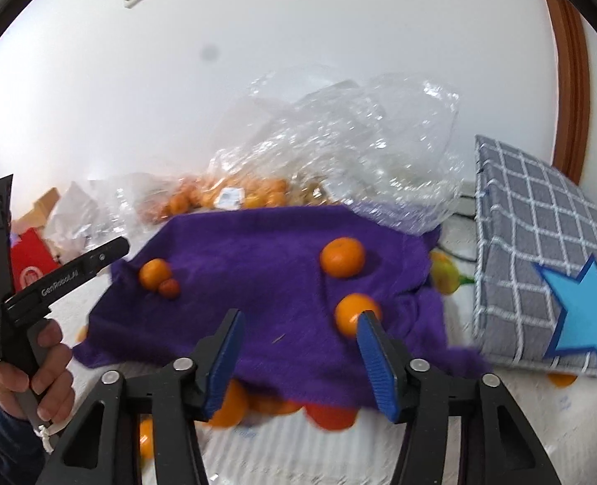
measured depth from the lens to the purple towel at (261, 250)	30 cm
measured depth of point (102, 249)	17 cm
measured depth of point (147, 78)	39 cm
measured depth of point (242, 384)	16 cm
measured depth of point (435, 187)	25 cm
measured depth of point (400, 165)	28 cm
